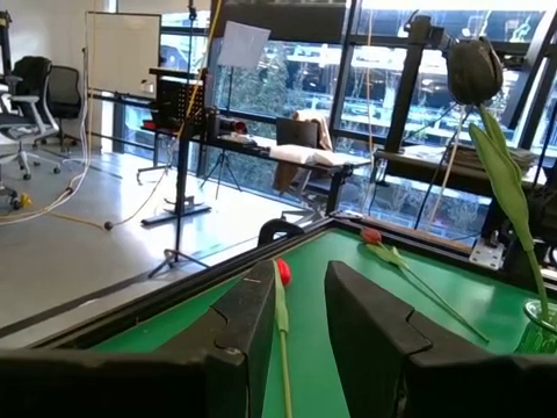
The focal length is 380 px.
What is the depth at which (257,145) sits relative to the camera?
252.8 centimetres

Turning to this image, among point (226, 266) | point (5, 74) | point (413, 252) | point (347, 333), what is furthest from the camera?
point (5, 74)

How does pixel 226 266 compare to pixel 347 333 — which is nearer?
pixel 347 333

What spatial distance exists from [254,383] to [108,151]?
5224 millimetres

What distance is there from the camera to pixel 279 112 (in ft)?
11.842

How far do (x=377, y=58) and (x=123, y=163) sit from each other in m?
3.065

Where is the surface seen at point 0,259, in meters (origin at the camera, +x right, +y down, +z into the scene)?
(-1.650, 0.300, 2.156)

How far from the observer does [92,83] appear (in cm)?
436.2

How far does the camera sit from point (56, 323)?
1.697 metres

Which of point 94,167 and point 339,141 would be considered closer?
point 339,141

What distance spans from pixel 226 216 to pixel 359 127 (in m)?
1.444

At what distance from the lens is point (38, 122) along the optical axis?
3471 millimetres

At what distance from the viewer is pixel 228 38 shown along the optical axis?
291.7cm

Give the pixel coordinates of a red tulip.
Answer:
(282,273)

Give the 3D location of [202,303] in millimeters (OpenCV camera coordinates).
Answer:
(-94, 116, 458)

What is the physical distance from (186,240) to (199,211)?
2.017 ft

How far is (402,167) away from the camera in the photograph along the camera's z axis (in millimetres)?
1173

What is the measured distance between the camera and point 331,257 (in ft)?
2.211
